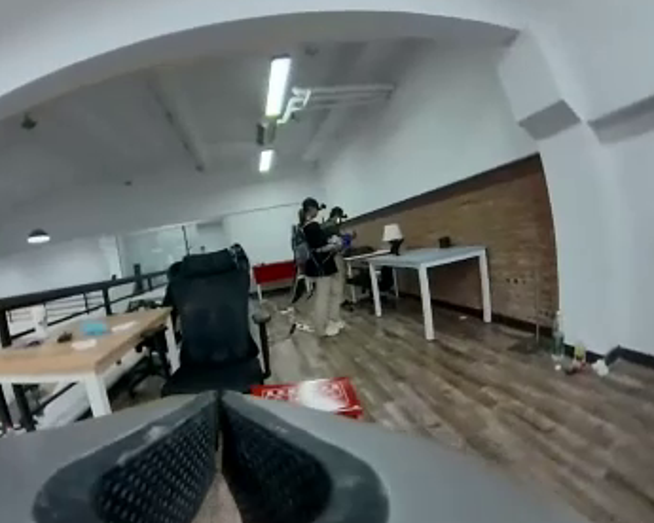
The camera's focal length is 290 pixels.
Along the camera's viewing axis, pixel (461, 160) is 2820 millimeters out.
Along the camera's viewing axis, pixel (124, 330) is 1176 millimeters out.
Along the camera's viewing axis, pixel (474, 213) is 2986 millimeters out.
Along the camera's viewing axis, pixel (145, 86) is 2586 millimeters out.
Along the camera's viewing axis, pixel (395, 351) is 2644 millimeters out.
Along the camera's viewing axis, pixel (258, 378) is 1317 millimeters out.
